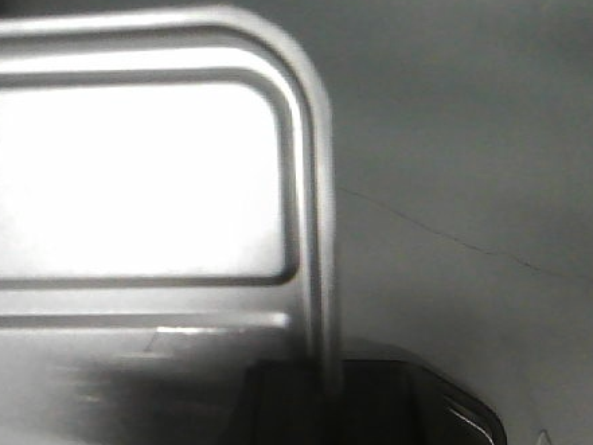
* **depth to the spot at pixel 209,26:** 10 cm.
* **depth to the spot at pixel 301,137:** 11 cm.
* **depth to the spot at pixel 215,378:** 12 cm.
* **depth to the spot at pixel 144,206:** 11 cm.
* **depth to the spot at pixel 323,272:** 11 cm.
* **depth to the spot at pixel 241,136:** 11 cm.
